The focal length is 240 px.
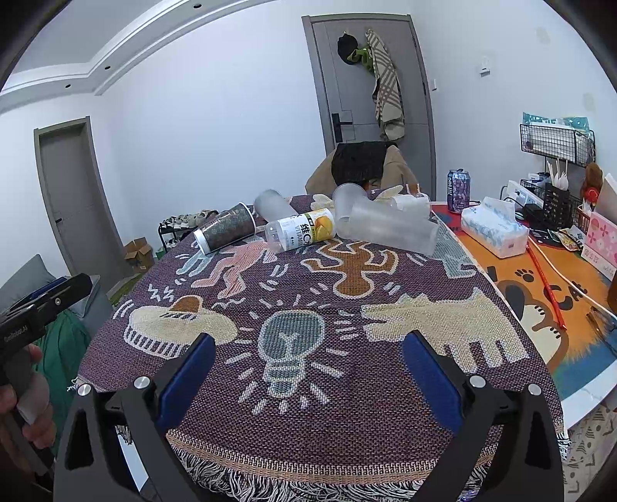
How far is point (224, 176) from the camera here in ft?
6.138

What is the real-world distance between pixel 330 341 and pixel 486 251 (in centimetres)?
35.1

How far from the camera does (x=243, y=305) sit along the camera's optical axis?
32.5cm

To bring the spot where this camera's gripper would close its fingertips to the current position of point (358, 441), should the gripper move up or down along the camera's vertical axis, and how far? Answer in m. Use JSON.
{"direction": "down", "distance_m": 0.106}

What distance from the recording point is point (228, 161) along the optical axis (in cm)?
180.2

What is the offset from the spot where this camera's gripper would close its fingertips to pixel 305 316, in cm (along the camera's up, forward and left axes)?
(-3.0, 16.7, 0.5)

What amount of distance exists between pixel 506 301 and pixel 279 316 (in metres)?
0.321

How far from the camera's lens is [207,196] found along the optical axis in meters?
1.968

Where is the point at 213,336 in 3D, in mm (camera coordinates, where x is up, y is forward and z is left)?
(-95, 283, 124)

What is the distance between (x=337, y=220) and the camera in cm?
45.3

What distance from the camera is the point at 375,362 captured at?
0.219 metres

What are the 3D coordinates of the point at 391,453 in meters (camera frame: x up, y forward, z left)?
(-0.148, 0.133, -0.065)

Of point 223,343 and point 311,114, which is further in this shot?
point 311,114

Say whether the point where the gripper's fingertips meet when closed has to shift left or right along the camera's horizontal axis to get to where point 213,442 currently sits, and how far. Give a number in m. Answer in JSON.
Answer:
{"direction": "left", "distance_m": 0.088}

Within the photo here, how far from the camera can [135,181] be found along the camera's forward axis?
75.27 inches

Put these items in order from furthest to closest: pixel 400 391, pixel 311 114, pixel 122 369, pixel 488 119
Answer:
1. pixel 311 114
2. pixel 488 119
3. pixel 122 369
4. pixel 400 391

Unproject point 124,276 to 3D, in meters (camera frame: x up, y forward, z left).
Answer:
(-0.147, 2.293, 2.292)

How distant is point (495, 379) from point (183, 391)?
0.254m

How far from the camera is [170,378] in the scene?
0.070 m

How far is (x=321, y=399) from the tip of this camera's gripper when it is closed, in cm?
10.8

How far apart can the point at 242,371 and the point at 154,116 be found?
96.98 inches

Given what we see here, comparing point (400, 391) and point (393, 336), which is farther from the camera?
point (393, 336)

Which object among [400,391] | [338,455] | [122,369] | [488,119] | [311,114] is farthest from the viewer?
[311,114]

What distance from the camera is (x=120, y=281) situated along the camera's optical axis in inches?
87.87

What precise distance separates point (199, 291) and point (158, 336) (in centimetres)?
11.8

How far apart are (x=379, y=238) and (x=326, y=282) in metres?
0.137

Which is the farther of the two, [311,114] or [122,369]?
[311,114]
